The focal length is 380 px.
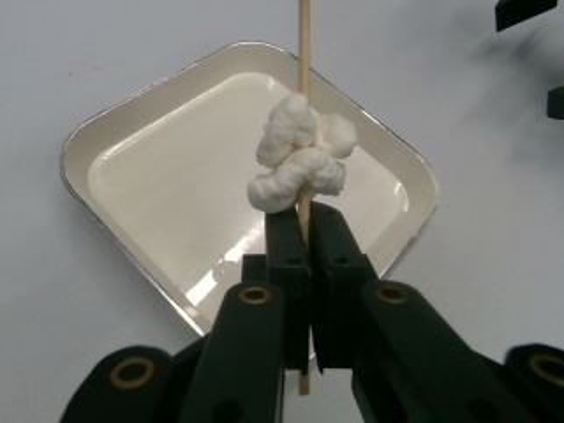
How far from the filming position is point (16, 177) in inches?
6.90

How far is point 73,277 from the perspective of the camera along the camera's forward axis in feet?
0.524

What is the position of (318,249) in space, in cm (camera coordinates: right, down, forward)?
(0.8, 0.8, 8.4)

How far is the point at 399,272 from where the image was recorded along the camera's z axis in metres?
0.199

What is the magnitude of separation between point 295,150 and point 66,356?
0.418ft

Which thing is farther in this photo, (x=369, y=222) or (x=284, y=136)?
(x=369, y=222)

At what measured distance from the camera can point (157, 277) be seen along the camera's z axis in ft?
0.539

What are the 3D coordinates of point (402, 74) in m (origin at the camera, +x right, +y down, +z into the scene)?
(0.086, -0.098, 0.278)

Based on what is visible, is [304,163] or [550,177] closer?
[304,163]

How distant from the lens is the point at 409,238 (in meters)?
0.187

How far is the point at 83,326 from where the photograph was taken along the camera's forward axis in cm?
15.2

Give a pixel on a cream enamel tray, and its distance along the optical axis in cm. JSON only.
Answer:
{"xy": [150, 133], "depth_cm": 20.2}

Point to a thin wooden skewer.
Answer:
[305, 53]

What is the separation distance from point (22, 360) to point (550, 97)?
30.0 centimetres

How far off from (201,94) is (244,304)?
18.1 centimetres

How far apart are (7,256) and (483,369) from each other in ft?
0.588

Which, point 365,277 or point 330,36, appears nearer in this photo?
point 365,277

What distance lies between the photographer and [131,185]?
185mm

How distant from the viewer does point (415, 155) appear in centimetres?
21.5
